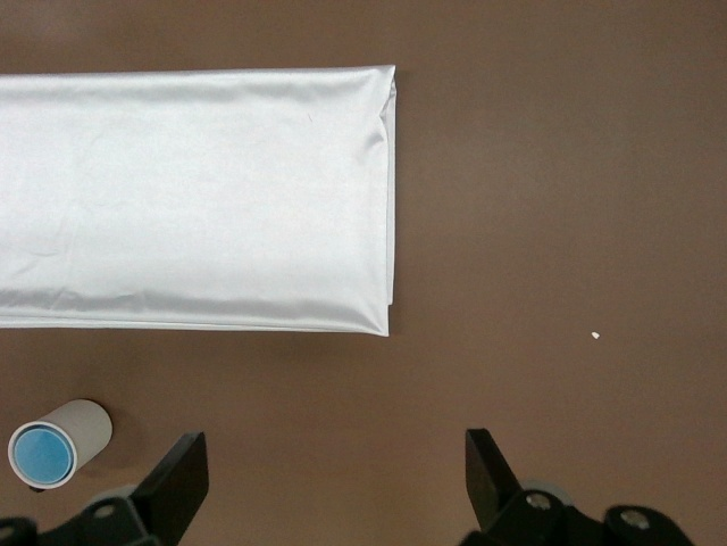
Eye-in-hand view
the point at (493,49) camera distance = 22.0 inches.
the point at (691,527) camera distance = 24.3 inches.
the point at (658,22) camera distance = 21.3 inches.
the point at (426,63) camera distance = 22.3 inches.
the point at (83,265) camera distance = 24.4 inches.
